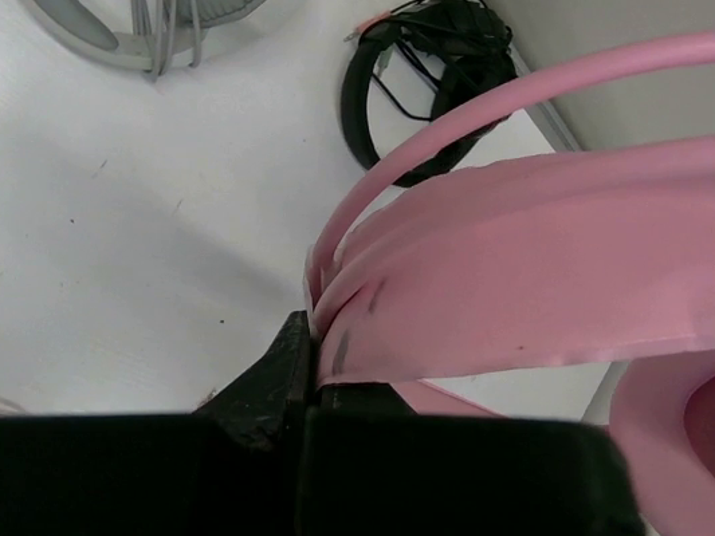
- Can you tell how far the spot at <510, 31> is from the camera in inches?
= 19.9
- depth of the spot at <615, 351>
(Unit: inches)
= 3.2
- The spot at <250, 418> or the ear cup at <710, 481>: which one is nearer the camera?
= spot at <250, 418>
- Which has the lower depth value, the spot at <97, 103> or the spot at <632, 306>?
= spot at <632, 306>
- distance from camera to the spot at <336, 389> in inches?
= 3.6
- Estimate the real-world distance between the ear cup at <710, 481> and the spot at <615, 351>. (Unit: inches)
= 5.1
